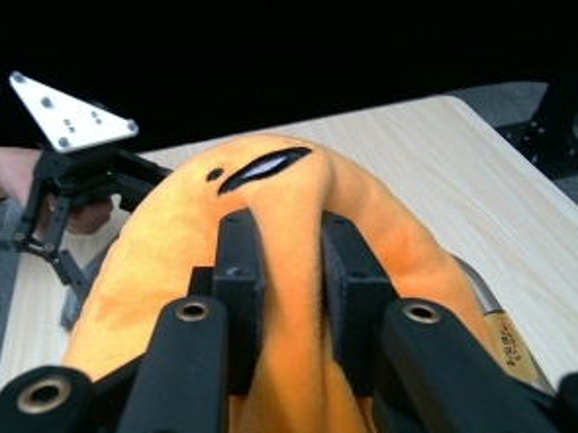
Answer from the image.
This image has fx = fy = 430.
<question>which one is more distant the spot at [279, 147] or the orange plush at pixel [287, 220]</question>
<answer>The spot at [279, 147]</answer>
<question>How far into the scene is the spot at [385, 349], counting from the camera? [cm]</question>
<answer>Around 8 centimetres</answer>
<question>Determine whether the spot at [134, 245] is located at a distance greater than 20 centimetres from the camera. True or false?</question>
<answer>False</answer>
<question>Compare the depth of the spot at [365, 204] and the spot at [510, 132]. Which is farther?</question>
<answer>The spot at [510, 132]</answer>
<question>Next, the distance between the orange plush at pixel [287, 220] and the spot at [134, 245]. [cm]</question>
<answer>Around 4 centimetres</answer>
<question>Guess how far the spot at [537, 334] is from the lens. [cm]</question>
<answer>Around 39 centimetres</answer>
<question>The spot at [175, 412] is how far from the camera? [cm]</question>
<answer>Around 5 centimetres</answer>
